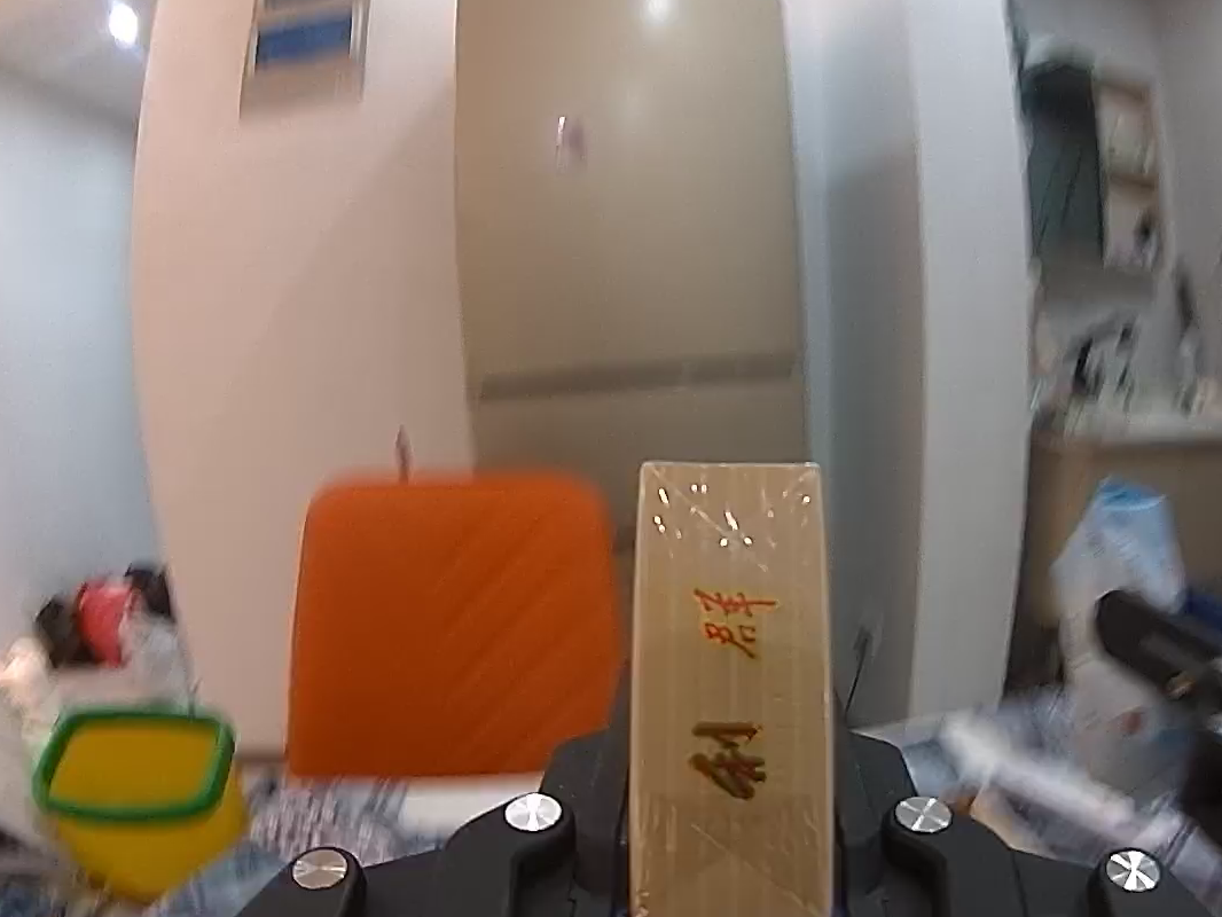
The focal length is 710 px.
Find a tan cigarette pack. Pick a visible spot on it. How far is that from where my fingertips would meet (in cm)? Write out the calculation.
Where the fingertips would meet: at (715, 682), depth ≈ 13.1 cm
Tan cigarette pack: at (734, 682), depth ≈ 8.4 cm
Ahead = object depth - fingertip depth = 8.4 - 13.1 = -4.7 cm
Right of the fingertips ≈ 0.2 cm
Down from the fingertips ≈ -1.2 cm
Distance = √(ahead² + right² + down²) = √((-4.7)² + 0.2² + (-1.2)²) = 4.9 cm
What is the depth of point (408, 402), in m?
1.43
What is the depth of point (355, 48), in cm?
120.1
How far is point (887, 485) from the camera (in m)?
1.40
